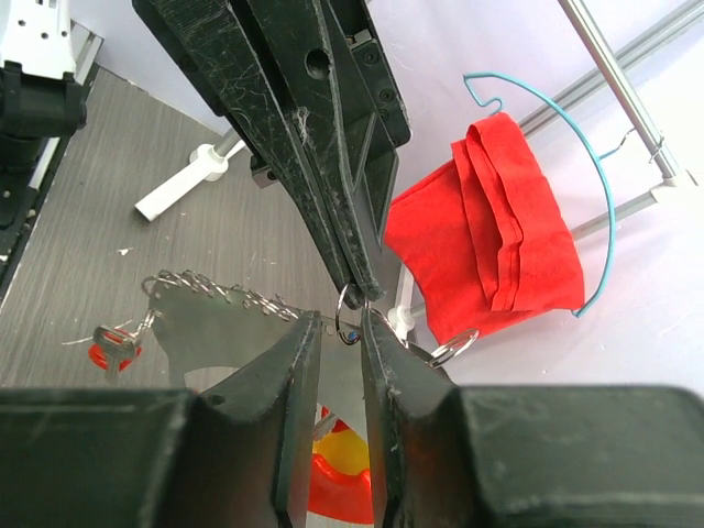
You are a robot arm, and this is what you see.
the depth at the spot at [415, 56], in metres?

The spot at [415, 56] sits about 0.768 metres away.

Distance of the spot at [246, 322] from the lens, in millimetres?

Somewhere near 177 millimetres.

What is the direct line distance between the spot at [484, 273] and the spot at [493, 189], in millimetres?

Around 138 millimetres, point to point.

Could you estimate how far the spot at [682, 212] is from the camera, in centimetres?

65.3 centimetres from the camera.

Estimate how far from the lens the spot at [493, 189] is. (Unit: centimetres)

Its depth is about 66.5 centimetres.

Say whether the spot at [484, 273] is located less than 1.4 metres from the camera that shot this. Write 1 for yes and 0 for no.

1

